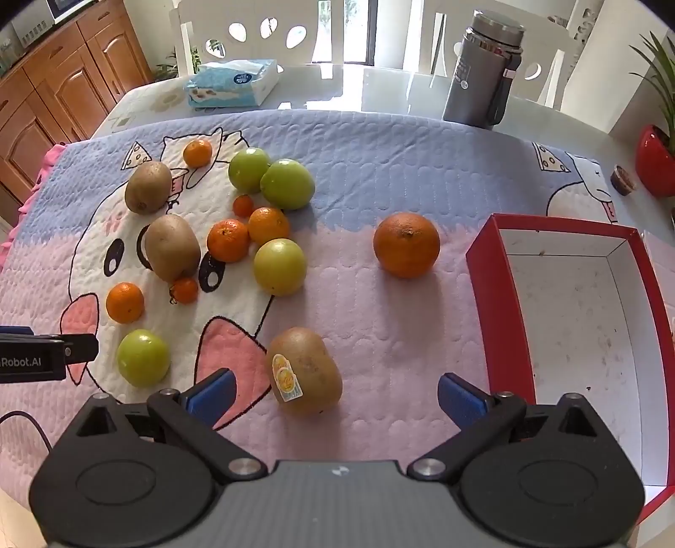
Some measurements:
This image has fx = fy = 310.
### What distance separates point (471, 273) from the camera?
27.5 cm.

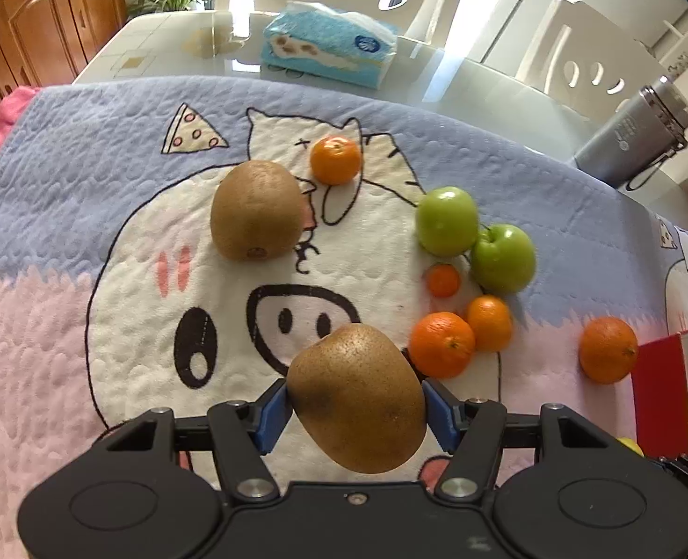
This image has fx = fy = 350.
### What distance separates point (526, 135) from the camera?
37.1 cm.

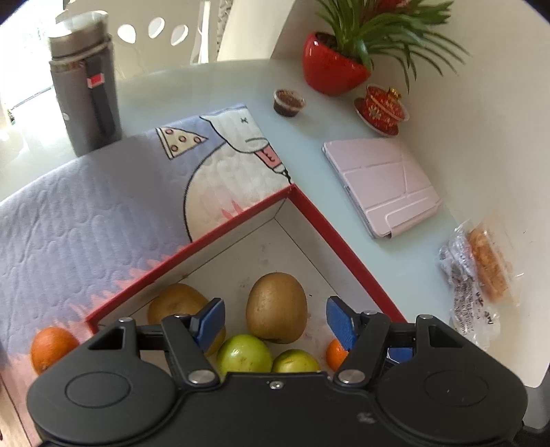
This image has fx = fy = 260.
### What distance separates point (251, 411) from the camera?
4.9 cm.

